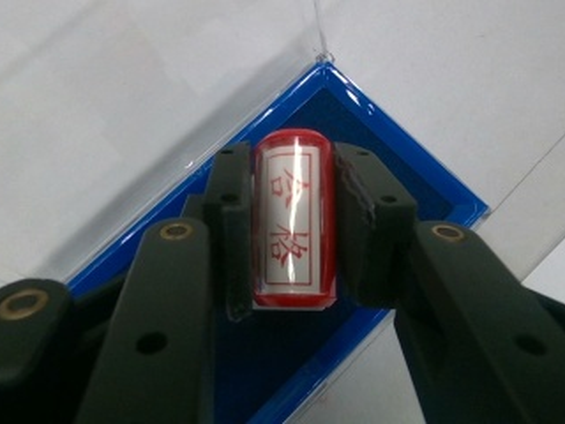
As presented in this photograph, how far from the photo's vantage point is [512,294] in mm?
65

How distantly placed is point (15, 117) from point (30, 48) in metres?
0.03

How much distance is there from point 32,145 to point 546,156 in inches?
8.32

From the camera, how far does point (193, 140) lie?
6.14 inches

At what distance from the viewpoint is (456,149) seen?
160 mm

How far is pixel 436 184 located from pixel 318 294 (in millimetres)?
69

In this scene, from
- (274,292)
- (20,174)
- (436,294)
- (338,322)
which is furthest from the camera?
(20,174)

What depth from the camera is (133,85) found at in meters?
0.16

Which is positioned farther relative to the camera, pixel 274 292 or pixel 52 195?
pixel 52 195

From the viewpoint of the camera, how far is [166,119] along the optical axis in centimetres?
15.7

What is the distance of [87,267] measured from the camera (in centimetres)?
12.7

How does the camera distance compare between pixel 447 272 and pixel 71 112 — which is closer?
pixel 447 272

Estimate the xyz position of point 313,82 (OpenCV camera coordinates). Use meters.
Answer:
(0.011, -0.049, 0.144)

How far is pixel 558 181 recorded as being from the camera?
0.519 ft

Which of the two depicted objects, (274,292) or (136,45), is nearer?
(274,292)

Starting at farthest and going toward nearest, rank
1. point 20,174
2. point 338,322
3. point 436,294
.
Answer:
point 20,174, point 338,322, point 436,294

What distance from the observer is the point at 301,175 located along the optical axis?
4.05 inches

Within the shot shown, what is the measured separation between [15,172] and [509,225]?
0.654ft

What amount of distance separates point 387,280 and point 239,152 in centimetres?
5.2

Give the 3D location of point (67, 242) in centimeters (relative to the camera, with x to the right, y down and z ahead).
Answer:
(-8.4, 1.2, 14.5)

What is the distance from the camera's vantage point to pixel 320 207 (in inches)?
4.06

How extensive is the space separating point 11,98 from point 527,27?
0.23 m

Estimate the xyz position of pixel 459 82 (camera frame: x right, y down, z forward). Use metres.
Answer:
(0.075, -0.055, 0.166)
